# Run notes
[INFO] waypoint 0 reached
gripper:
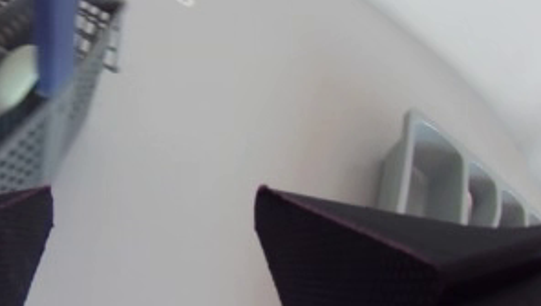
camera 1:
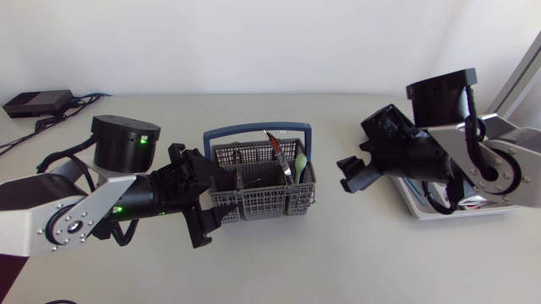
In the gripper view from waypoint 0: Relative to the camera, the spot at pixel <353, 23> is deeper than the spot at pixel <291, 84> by 0.14 m.
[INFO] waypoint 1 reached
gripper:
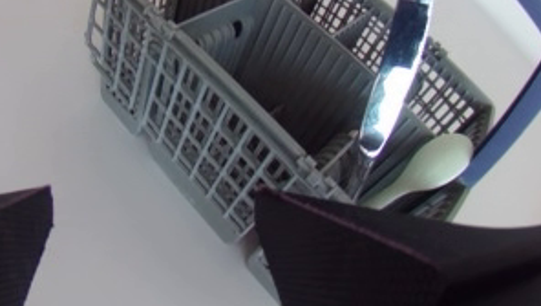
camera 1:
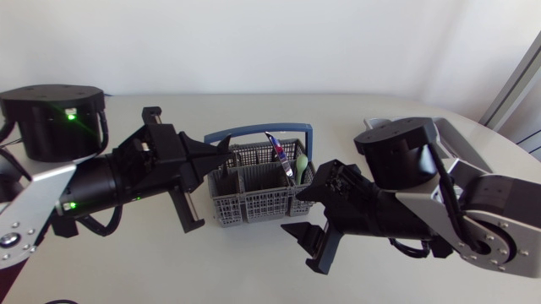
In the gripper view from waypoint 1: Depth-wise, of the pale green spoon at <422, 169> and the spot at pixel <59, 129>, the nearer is the pale green spoon at <422, 169>.
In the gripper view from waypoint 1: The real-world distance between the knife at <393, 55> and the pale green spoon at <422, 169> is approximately 0.06 m.
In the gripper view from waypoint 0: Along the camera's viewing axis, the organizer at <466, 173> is 0.40 m out.
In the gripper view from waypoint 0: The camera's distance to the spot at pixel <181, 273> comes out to 0.28 m.
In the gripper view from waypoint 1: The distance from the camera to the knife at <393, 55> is 0.18 m.
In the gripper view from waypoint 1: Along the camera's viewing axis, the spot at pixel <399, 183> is 0.21 m out.
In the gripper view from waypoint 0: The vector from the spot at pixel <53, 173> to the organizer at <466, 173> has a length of 0.38 m.
